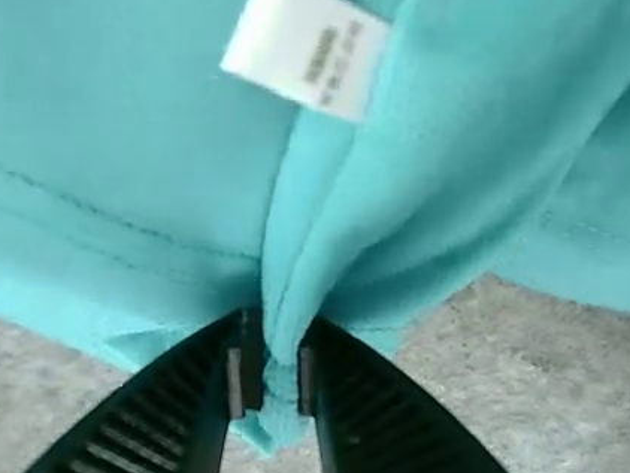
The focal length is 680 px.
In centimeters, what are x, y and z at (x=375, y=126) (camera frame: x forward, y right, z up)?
(10.0, 0.9, 1.6)

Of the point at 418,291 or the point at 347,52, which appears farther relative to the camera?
the point at 418,291

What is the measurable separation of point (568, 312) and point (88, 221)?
0.098m

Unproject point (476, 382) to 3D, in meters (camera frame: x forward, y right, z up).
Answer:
(0.156, 0.037, -0.033)

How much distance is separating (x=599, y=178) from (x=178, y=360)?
0.078 meters

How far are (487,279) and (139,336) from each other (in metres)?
0.069

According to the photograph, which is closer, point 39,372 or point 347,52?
point 347,52

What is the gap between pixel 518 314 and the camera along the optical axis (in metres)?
0.144

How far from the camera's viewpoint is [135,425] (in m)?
0.095

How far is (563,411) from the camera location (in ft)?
0.539

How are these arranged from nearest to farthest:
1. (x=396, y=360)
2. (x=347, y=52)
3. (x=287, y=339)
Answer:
(x=347, y=52) → (x=287, y=339) → (x=396, y=360)

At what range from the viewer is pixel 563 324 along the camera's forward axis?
14.7cm

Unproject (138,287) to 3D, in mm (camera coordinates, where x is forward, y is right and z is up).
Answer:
(119, -31, -9)

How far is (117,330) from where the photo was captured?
4.96 inches

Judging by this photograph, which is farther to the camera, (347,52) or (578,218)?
(578,218)

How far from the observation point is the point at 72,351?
13.2 centimetres

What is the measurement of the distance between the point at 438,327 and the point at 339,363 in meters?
0.041

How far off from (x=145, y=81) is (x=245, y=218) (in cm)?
3.0

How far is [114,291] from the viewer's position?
11.7 centimetres

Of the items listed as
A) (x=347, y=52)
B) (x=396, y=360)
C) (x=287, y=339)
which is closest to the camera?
(x=347, y=52)

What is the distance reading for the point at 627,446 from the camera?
17.6cm

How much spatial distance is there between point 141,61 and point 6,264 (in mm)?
42

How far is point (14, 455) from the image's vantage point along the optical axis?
0.483ft
